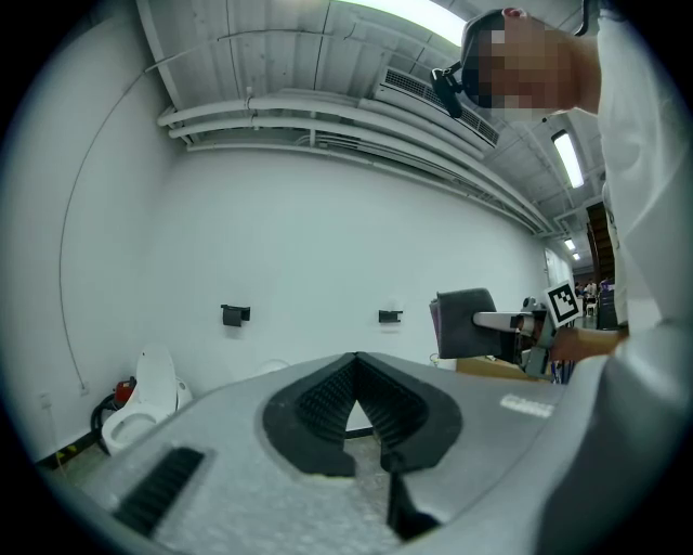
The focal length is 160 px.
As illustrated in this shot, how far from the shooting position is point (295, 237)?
4.027 ft

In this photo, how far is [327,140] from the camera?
131.0cm

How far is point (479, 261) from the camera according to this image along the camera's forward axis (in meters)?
1.691

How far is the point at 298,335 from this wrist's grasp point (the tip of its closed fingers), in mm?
1150

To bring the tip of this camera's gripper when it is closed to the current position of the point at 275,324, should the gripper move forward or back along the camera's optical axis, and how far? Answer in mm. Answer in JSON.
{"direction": "forward", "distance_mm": 984}

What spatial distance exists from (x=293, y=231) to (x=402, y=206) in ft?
3.470

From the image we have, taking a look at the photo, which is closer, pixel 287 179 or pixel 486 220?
pixel 287 179

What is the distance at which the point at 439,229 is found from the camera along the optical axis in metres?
1.593

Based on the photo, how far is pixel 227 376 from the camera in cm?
93.3

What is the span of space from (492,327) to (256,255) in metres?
1.347

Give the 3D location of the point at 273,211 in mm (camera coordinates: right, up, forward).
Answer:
(-629, 507, 1220)

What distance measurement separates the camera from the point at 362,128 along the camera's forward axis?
114.0cm

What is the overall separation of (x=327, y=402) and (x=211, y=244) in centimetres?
149.9

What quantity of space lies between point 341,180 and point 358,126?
1.723 ft

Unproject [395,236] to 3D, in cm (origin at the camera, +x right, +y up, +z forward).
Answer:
(41.3, 33.8, 144.0)

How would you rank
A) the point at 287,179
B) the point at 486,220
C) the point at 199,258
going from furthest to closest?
the point at 486,220, the point at 287,179, the point at 199,258

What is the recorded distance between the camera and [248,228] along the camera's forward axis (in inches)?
45.42

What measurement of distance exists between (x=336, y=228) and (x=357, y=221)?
20.4 centimetres

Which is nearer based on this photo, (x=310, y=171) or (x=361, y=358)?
(x=361, y=358)

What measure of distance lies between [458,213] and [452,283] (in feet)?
3.025

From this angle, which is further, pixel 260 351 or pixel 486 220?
pixel 486 220

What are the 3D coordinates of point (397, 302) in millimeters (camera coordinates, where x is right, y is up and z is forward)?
(402, -246, 1340)

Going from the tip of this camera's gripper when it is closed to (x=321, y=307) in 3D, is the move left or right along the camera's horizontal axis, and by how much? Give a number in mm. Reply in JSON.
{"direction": "left", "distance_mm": 225}

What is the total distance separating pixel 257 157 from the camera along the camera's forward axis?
1265 millimetres

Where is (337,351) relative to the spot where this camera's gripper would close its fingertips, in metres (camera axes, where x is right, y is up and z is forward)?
(-0.106, -0.536, 1.055)

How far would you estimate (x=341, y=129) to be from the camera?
43.89 inches

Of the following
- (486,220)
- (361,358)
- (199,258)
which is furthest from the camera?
(486,220)
